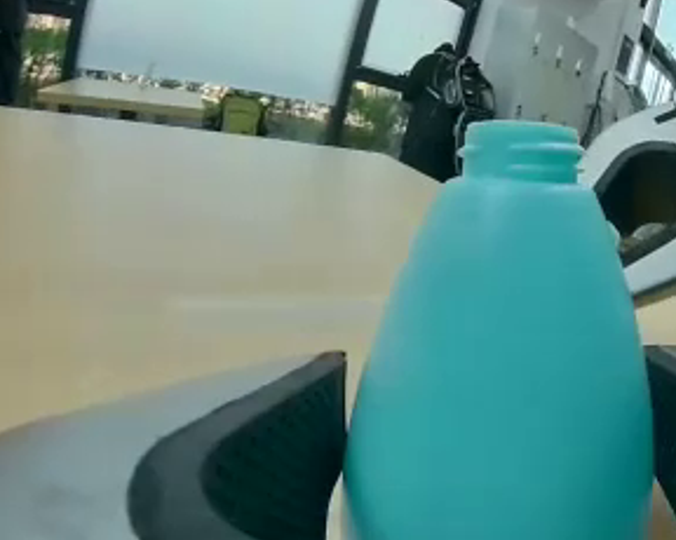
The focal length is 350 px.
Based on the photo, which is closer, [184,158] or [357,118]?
[184,158]

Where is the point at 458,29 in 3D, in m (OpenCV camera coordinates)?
(0.846, -1.945, 2.337)

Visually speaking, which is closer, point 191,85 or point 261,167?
point 261,167

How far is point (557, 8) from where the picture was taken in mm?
2132

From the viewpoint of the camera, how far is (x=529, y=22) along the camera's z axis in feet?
5.851

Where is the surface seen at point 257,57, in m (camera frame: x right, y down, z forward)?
(-0.616, -1.319, 2.170)

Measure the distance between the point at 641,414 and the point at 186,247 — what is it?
35.8 centimetres

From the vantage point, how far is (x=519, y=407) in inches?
2.95

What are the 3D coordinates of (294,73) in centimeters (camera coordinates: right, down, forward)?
(-37.2, -128.7, 228.6)

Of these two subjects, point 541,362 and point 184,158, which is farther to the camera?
point 184,158

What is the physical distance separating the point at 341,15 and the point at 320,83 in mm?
502

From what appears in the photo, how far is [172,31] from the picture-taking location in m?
1.955

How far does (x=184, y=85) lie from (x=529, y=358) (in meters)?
2.583

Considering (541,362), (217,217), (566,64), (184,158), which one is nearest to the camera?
(541,362)

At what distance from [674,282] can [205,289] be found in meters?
0.305

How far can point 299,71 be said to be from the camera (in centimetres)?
228.6

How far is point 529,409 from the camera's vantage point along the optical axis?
0.242 ft

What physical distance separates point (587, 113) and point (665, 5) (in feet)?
9.843

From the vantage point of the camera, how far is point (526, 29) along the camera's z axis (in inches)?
71.43

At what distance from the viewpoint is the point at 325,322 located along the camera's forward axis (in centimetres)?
28.5

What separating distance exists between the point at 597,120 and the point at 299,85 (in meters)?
2.897

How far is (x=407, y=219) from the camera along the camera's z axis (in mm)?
516

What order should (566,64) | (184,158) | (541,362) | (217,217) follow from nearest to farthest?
1. (541,362)
2. (217,217)
3. (184,158)
4. (566,64)
